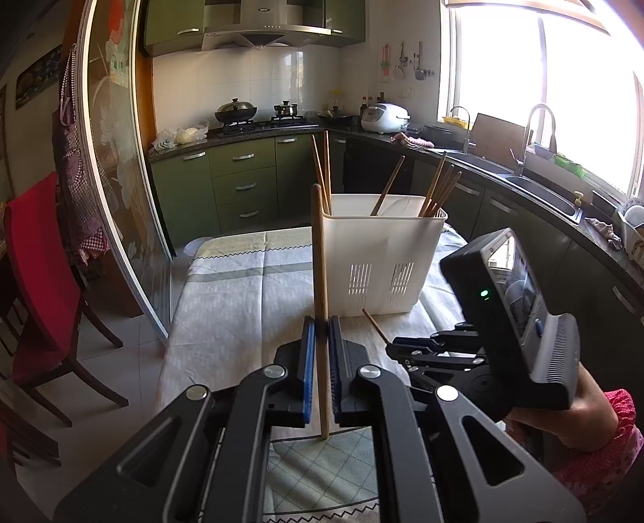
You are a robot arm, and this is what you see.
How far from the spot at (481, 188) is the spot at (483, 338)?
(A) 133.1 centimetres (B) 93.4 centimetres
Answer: B
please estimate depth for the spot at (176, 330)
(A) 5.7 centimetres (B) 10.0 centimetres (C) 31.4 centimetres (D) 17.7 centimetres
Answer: C
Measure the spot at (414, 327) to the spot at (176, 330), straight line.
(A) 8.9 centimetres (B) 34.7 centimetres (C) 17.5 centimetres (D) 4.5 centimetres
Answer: B
